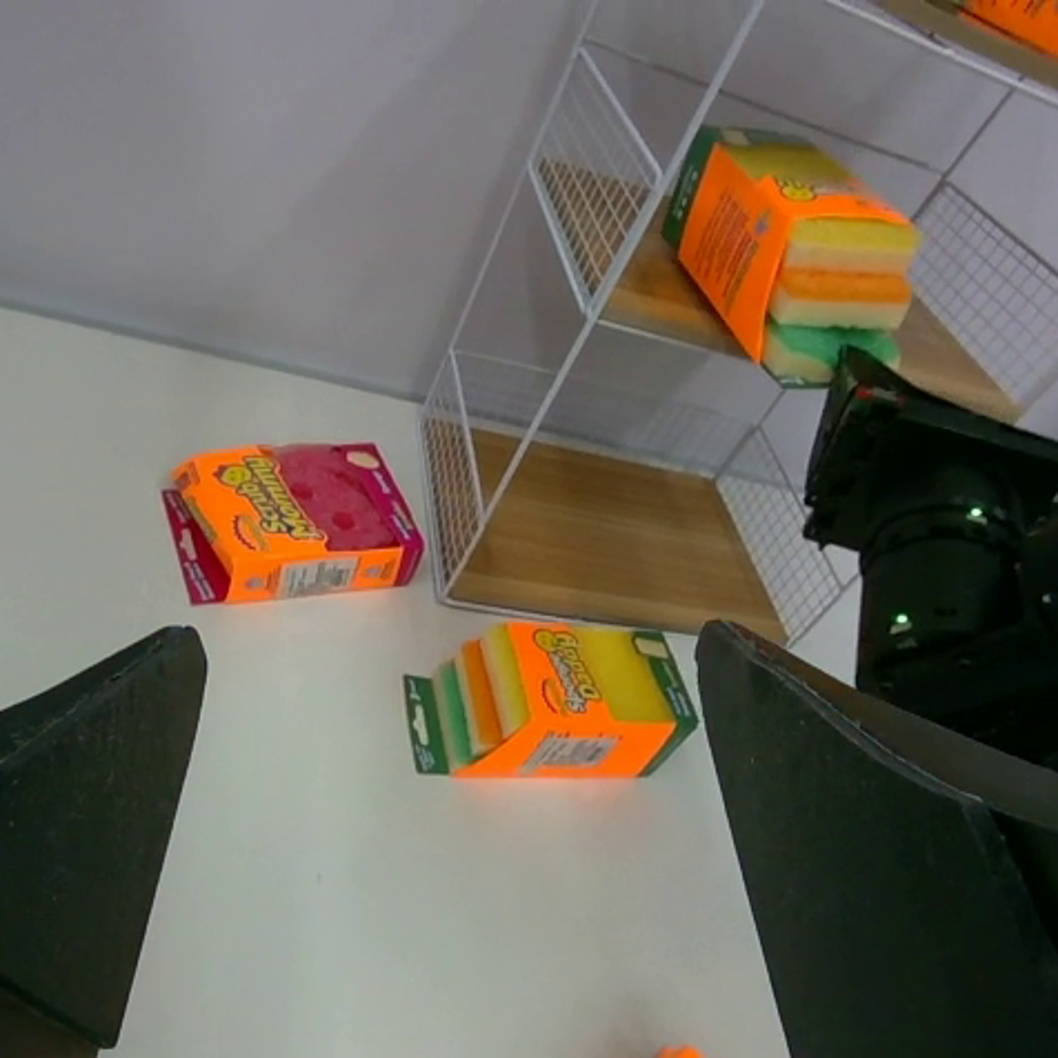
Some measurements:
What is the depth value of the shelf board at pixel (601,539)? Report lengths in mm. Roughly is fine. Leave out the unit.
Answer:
699
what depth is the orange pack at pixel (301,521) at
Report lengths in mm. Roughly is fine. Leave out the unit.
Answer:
559
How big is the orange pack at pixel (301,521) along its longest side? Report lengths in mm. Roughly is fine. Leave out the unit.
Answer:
156
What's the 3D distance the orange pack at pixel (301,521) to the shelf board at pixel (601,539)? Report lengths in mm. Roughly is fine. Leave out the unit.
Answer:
260
